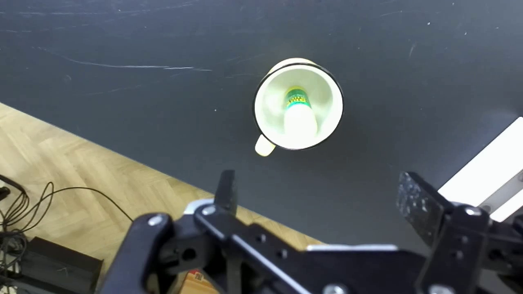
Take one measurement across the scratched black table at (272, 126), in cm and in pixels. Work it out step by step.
Real size: about 62.5 cm
Edges: (56, 126), (507, 126)
Size in the image = 507 - 56 = 451 px
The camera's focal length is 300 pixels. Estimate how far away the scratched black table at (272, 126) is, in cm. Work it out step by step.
Depth = focal length * real size / size in the image = 300 * 62.5 / 451 = 41.6 cm
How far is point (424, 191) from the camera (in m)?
0.14
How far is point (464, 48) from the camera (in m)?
0.36
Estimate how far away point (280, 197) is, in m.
0.46
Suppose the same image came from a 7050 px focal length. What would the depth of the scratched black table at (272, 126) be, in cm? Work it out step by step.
Depth = focal length * real size / size in the image = 7050 * 62.5 / 451 = 977.0 cm
